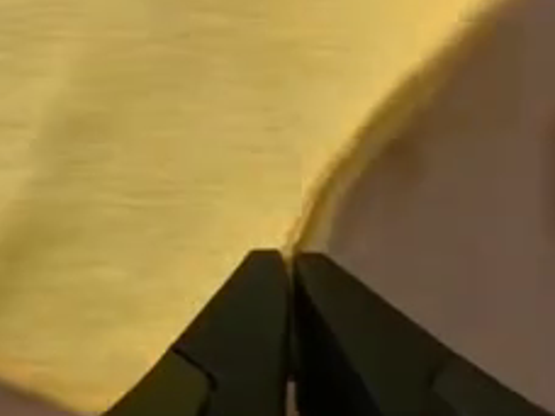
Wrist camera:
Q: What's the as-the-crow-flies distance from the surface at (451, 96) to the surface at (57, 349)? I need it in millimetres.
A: Approx. 121 millimetres.
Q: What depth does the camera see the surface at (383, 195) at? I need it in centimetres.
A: Approx. 20.5 centimetres.
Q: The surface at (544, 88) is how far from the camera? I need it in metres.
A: Approx. 0.220 metres.
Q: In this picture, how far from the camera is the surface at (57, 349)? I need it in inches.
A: Approx. 7.2 inches.
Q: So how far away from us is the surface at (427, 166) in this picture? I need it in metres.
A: Approx. 0.209 metres.
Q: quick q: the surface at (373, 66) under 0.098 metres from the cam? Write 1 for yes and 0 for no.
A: 0
